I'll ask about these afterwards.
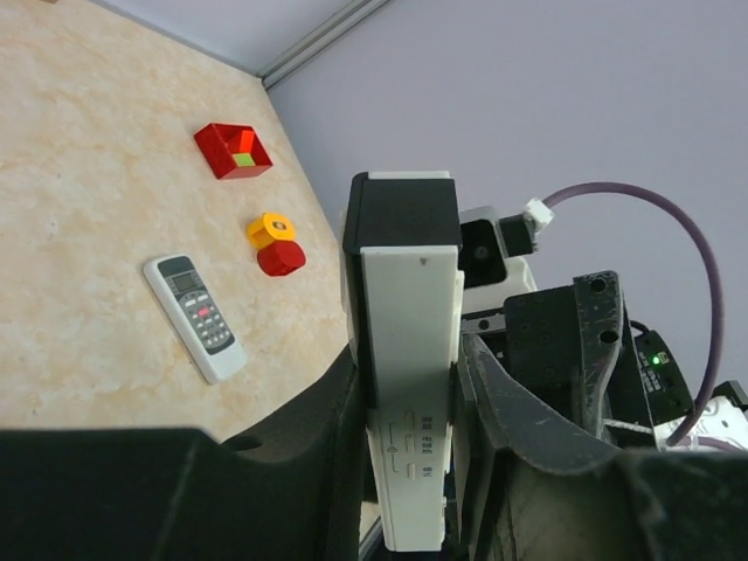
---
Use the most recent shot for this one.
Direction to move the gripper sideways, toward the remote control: left.
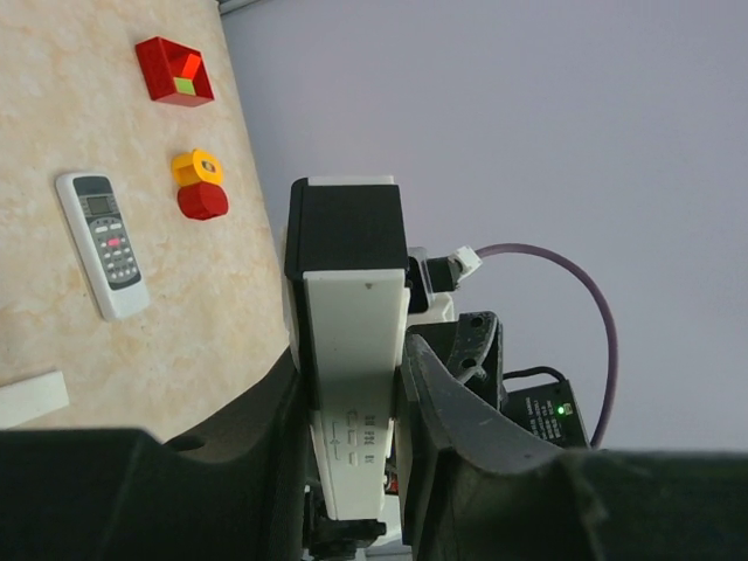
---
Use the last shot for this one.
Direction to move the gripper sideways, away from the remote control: right.
